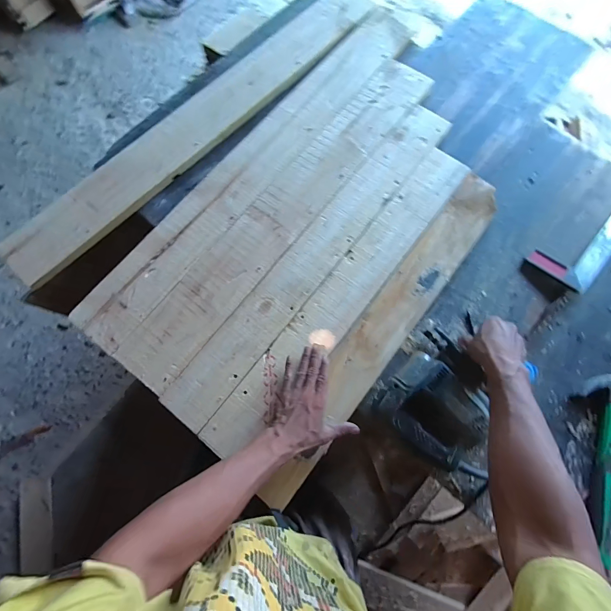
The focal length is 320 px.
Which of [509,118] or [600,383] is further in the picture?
[509,118]

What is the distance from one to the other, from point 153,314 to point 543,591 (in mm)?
669

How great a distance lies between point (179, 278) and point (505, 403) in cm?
61.2

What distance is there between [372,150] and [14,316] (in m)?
1.68

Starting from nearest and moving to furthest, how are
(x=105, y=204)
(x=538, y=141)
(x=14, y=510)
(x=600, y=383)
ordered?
(x=600, y=383) → (x=105, y=204) → (x=538, y=141) → (x=14, y=510)

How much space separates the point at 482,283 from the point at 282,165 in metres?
0.52

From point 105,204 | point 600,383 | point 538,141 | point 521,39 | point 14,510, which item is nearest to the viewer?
point 600,383

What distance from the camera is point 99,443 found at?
1.35 meters

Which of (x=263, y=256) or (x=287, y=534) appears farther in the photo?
(x=263, y=256)

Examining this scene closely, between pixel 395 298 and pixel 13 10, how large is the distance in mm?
2675

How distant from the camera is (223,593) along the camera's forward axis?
26.4 centimetres

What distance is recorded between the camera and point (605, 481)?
23.30 inches

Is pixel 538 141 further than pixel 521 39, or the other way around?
pixel 521 39

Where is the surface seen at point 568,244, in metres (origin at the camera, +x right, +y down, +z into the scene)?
(0.581, -0.136, 0.733)

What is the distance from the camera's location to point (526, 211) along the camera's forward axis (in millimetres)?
768

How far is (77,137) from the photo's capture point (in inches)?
67.45

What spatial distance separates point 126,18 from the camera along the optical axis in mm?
1923

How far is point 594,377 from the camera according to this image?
2.103 ft

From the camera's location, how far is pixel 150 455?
1402 mm

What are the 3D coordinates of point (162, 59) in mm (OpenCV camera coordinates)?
(-848, -1455, 1904)

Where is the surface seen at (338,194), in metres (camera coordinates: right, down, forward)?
(0.073, -0.249, 0.734)

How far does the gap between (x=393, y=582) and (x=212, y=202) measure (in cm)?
138.9

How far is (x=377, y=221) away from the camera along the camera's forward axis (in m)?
0.72
